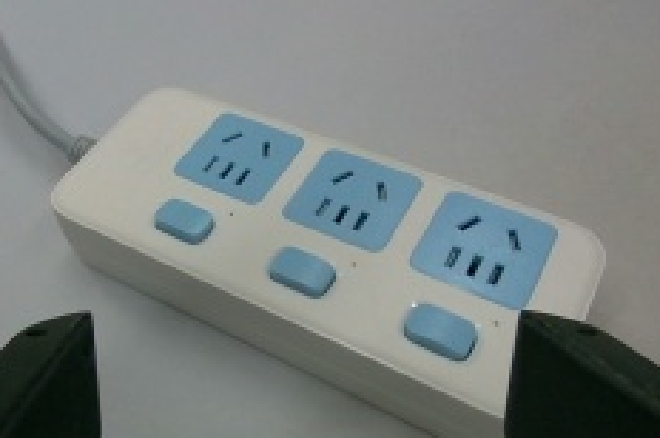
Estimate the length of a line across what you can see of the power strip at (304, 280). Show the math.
Actual size ≈ 7.2 cm
Edges: (271, 350), (367, 154)
Size in the image = √((367 - 271)² + (350 - 154)²) = 218 px
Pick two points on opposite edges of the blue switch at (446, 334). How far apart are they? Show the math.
Actual size ≈ 1.9 cm
Edges: (406, 317), (474, 346)
Size in the image = √((474 - 406)² + (346 - 317)²) = 74 px
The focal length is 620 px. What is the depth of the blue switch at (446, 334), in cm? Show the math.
Depth = focal length × actual size / size in the image = 620 × 1.9 / 74 = 15.9 cm
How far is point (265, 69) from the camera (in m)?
0.280
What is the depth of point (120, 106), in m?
0.273
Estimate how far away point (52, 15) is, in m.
0.316
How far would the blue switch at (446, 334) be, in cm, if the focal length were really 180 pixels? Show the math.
Depth = focal length × actual size / size in the image = 180 × 1.9 / 74 = 4.6 cm
